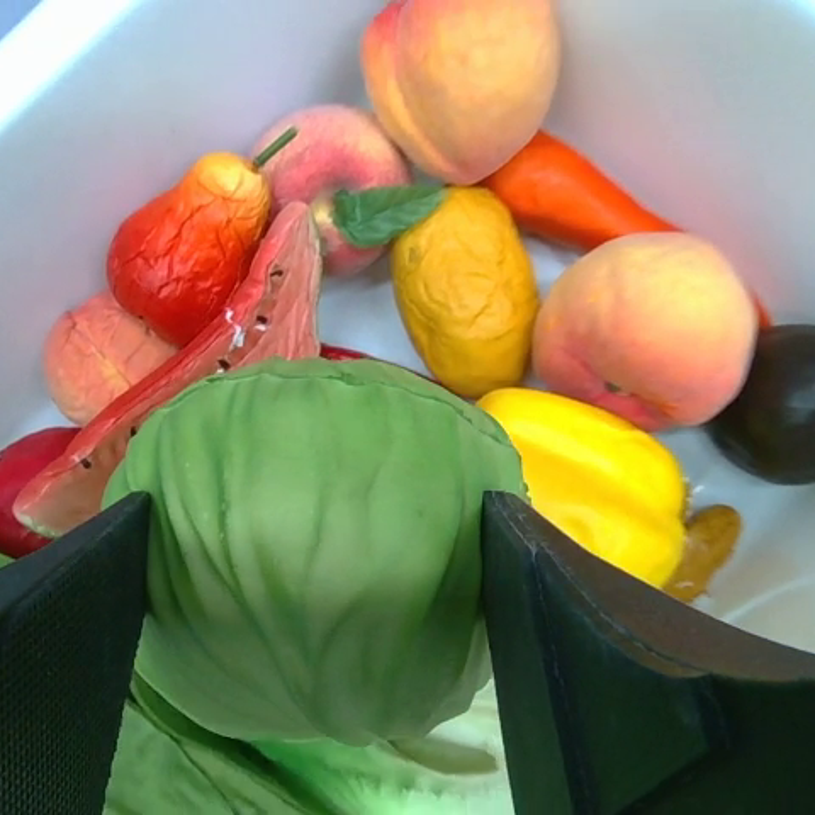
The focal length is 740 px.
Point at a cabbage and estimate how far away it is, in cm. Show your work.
Location: (313, 466)
Endpoints: (302, 741), (320, 361)
Span in pixels = sqrt((320 - 302)**2 + (741 - 361)**2) = 380 px
Actual span ~ 7.3 cm
Distance = focal length * actual span / span in pixels = 740 * 7.3 / 380 = 14.2 cm
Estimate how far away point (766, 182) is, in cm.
25.2
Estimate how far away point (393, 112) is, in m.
0.279
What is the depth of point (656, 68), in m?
0.254
